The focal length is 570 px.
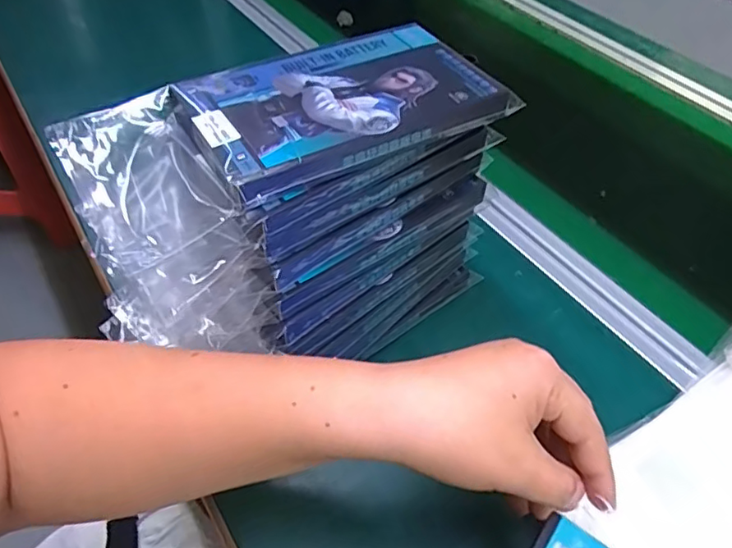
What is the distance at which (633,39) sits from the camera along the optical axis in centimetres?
77.0

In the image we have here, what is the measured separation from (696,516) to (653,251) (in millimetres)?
510

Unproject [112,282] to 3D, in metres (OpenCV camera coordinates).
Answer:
(-0.146, 0.005, 0.330)

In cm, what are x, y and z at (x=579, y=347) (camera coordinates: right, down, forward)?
(16.1, 5.5, 42.9)

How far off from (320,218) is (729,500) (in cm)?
28.7

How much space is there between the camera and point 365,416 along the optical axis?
235 mm

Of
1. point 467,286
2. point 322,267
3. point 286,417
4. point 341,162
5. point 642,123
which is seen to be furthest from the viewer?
point 642,123

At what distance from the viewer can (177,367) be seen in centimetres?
26.2

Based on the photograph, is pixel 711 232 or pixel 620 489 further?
pixel 711 232

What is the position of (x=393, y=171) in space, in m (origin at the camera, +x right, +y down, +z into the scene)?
(0.015, -0.057, 0.316)

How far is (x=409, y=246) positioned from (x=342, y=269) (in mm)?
54

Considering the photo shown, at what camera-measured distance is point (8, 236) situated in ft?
5.19

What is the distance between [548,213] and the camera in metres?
0.74

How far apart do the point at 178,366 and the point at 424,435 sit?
116mm

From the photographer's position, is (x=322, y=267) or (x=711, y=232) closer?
(x=322, y=267)

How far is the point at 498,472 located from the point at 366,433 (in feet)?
0.19

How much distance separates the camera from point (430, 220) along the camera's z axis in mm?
359

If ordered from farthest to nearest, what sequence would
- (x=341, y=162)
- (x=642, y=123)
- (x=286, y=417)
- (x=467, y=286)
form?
(x=642, y=123), (x=467, y=286), (x=341, y=162), (x=286, y=417)

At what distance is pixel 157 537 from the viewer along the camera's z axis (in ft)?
1.35

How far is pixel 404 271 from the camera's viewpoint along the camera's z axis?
0.37 metres

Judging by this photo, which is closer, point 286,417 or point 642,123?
point 286,417

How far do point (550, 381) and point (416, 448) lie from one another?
0.07 meters

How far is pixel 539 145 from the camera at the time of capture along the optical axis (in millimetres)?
745
